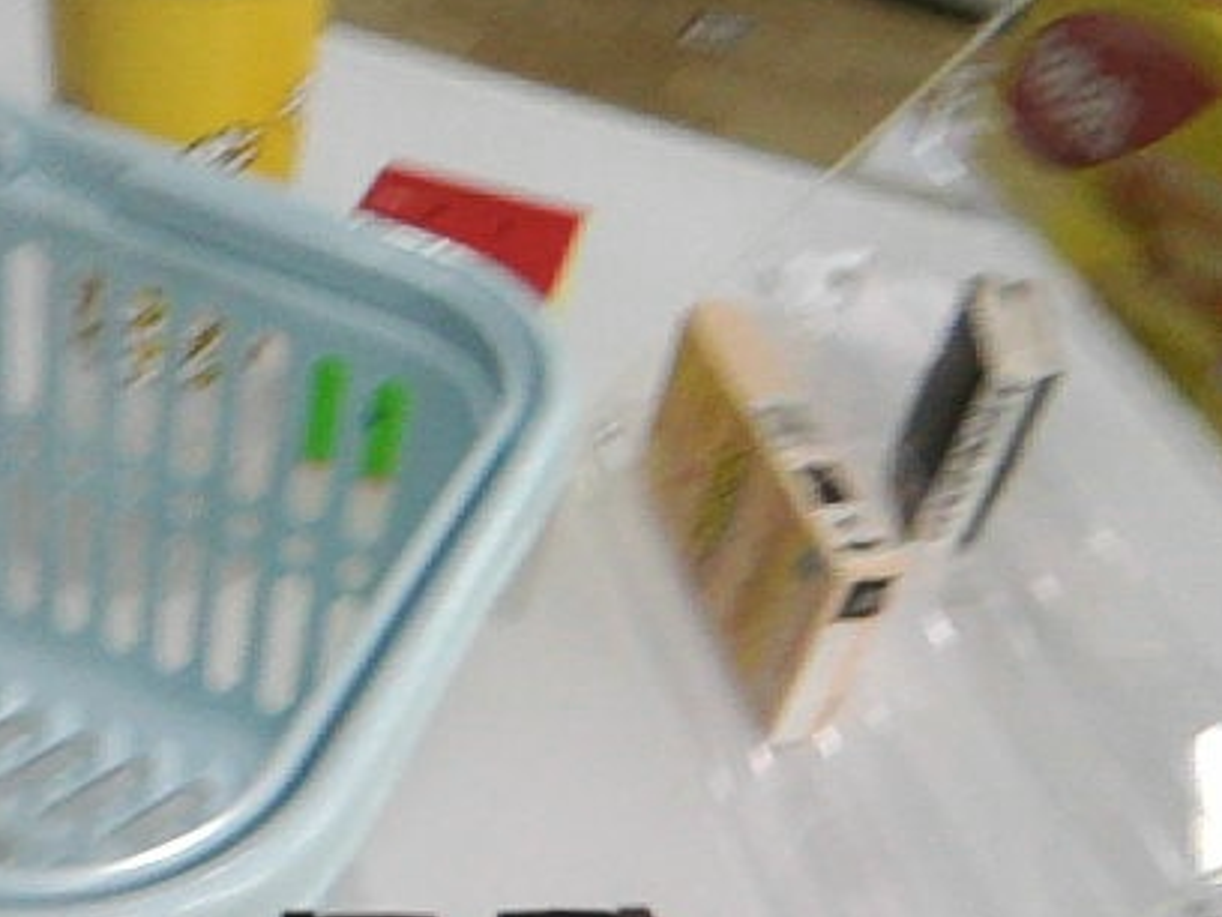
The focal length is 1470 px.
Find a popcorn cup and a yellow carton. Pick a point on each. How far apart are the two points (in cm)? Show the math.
Popcorn cup: pixel (181, 40), depth ≈ 51.9 cm
Yellow carton: pixel (1199, 139), depth ≈ 44.2 cm
Difference in the image plane ≈ 32.2 cm
Depth difference = 51.9 - 44.2 = 7.7 cm
Distance = sqrt(difference in the image plane^2 + depth difference^2) = sqrt(32.2^2 + 7.7^2) = 33.1 cm
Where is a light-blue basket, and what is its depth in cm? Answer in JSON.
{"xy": [187, 465], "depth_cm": 43.8}
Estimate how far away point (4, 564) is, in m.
0.485
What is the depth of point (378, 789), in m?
0.274
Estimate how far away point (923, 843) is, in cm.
51.7
